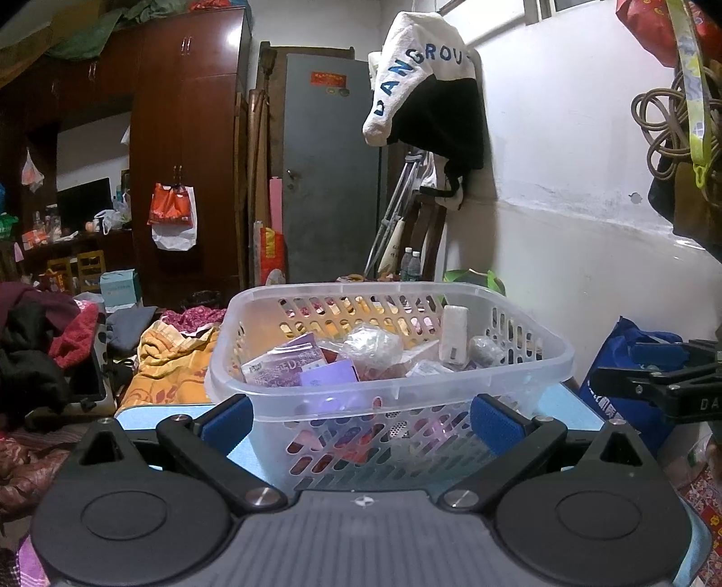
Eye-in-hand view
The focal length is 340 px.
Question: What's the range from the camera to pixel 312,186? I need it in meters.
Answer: 2.43 metres

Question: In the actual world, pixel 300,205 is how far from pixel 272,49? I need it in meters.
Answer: 1.44 metres

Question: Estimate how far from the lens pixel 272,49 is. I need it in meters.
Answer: 2.02 metres

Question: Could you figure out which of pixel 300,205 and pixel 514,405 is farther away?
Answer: pixel 300,205

